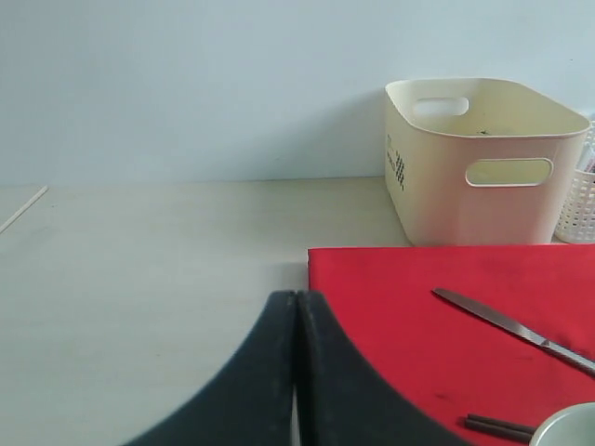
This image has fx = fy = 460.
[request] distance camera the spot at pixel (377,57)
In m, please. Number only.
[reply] 0.567
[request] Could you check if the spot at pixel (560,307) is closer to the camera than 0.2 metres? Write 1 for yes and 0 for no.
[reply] 0
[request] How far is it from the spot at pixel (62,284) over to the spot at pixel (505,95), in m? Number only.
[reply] 0.540
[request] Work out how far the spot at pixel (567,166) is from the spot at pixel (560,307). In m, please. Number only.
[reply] 0.116
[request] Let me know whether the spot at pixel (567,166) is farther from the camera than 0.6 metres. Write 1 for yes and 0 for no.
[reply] 0
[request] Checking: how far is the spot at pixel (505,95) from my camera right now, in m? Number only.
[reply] 0.567
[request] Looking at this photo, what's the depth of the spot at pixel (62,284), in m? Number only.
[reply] 0.446
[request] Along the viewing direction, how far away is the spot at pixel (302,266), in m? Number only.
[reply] 0.453
